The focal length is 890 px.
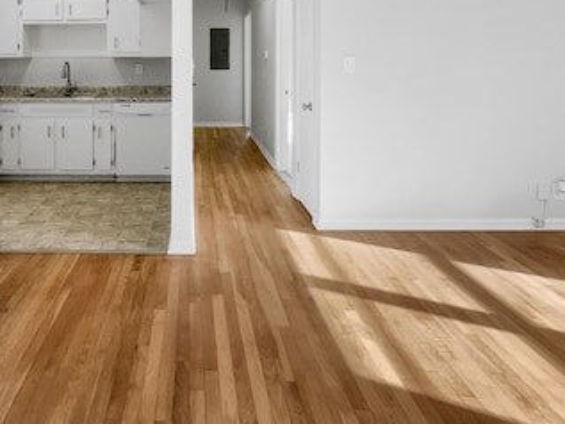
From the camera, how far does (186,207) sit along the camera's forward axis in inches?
229

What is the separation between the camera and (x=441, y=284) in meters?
5.11

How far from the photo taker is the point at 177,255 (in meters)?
5.75

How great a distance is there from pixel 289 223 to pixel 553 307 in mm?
2647

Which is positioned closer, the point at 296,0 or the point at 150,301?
the point at 150,301

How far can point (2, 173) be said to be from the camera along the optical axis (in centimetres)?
919

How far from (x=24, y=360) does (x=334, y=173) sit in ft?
11.6

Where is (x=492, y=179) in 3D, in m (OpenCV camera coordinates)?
(1.53, -0.24, 6.78)

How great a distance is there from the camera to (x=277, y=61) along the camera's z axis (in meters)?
9.88

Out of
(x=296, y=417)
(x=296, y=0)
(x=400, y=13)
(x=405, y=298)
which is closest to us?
(x=296, y=417)

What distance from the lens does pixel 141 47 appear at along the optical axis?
30.9 feet

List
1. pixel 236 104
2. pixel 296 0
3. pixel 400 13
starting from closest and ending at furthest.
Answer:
pixel 400 13, pixel 296 0, pixel 236 104

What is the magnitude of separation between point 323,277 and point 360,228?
155cm

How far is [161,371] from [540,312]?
2056mm

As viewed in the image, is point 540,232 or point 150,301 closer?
point 150,301

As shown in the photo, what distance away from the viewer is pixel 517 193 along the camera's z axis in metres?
6.81

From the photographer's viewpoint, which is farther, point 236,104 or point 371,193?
point 236,104

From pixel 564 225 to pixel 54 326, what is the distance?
166 inches

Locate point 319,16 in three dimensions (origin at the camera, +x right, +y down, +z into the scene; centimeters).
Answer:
(26, -140, 653)

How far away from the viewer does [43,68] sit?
32.1 feet

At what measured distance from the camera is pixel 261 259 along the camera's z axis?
5679mm

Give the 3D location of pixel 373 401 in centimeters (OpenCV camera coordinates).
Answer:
(32, 68, 326)

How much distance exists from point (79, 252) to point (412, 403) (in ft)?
10.2
